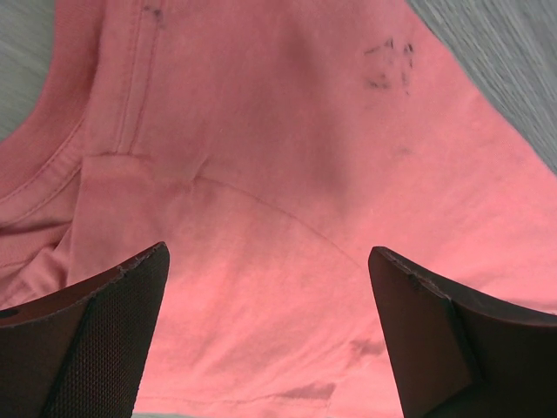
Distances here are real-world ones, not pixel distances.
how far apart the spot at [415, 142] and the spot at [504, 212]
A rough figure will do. 4 in
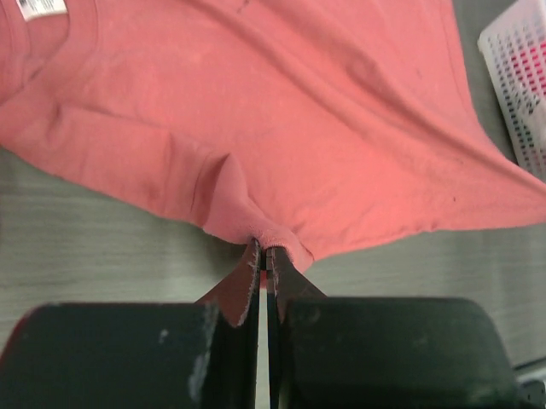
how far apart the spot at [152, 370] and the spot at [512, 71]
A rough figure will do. 25 in
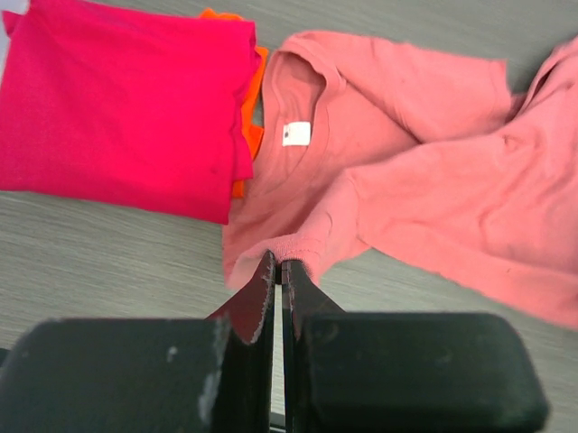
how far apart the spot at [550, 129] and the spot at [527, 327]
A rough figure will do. 9 in
